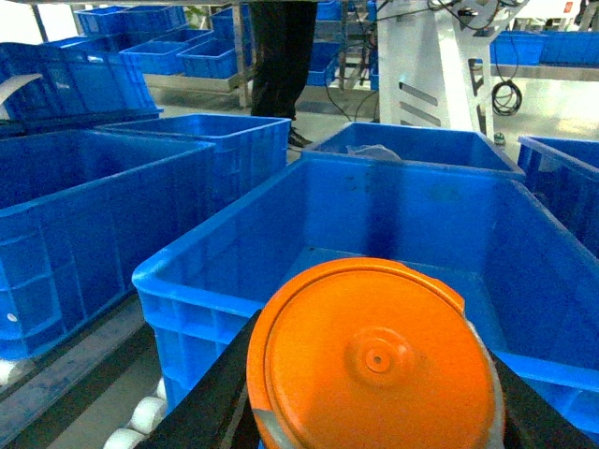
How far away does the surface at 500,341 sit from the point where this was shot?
45.0 cm
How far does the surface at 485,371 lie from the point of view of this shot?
6.3 cm
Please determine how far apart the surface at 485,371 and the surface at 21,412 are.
39.6 cm
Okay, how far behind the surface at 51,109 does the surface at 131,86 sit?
24.1 cm
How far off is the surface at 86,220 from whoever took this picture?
42.8 cm
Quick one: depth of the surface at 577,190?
61.7 cm
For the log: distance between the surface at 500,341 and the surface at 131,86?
116.0 cm
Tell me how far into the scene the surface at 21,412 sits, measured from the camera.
31.9 cm
